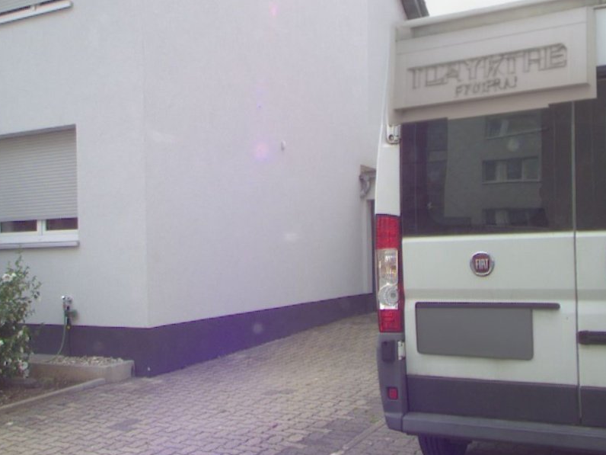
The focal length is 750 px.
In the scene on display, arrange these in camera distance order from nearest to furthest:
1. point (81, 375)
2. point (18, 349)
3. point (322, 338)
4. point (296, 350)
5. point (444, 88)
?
1. point (444, 88)
2. point (18, 349)
3. point (81, 375)
4. point (296, 350)
5. point (322, 338)

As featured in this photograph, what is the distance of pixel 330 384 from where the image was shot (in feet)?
24.6

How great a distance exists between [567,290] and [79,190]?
603 centimetres

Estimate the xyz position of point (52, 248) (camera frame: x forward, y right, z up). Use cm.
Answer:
(851, -295, -24)

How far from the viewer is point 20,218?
8.99 meters

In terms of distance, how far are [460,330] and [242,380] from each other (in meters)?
4.20

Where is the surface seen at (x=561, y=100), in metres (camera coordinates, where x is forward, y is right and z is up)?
(3.69, 1.21, 0.57)

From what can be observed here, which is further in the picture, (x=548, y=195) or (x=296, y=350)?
(x=296, y=350)

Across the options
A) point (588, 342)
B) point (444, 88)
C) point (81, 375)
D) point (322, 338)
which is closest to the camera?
point (588, 342)

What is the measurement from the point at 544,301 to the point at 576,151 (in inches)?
27.4

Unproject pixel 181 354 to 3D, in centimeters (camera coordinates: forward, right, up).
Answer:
(841, -140, -140)

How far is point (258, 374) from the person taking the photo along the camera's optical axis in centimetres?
805

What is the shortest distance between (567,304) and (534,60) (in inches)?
44.9

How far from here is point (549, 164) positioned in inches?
145

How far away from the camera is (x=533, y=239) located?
12.2 feet

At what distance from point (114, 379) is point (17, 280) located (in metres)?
1.42

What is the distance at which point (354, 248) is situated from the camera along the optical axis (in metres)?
13.3

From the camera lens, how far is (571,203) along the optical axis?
11.8 feet

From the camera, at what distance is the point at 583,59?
3678mm

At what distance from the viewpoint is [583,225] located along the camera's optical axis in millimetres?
3599

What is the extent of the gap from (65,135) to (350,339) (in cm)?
478

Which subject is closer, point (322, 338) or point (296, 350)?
point (296, 350)

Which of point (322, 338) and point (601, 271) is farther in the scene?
point (322, 338)
